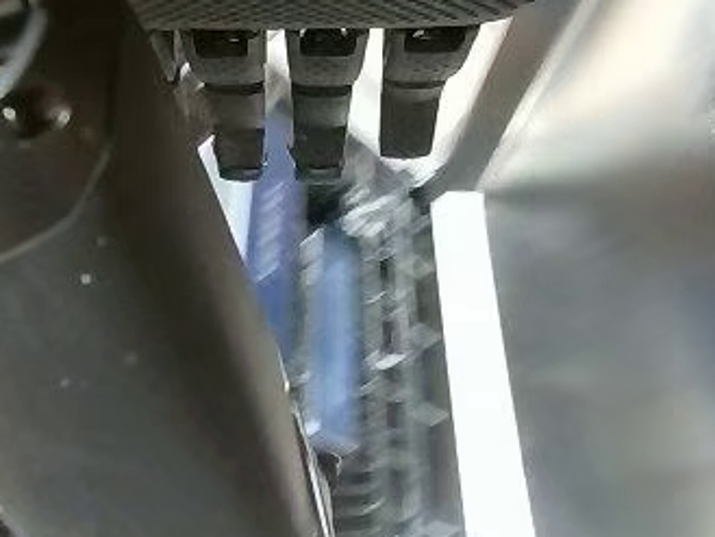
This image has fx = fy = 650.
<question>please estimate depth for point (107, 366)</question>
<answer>65 mm</answer>
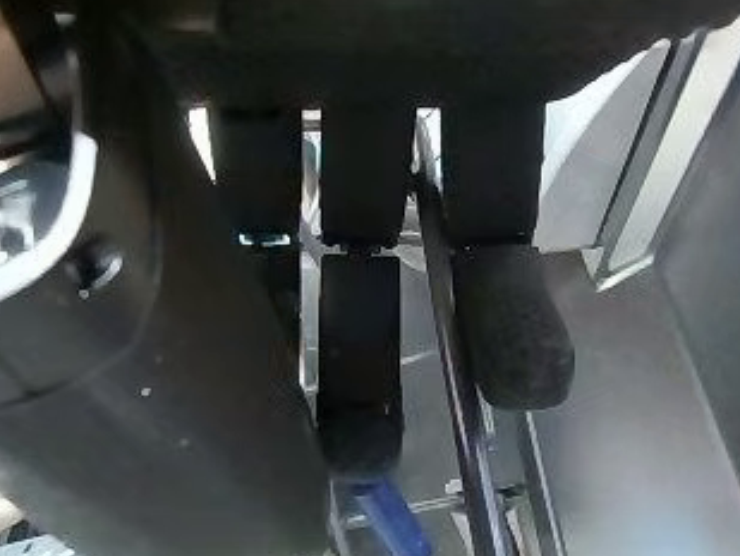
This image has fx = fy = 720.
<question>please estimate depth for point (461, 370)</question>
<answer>126 mm</answer>
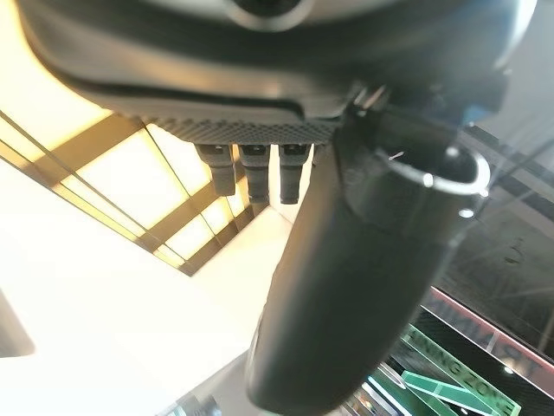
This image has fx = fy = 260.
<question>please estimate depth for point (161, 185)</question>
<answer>996 mm</answer>
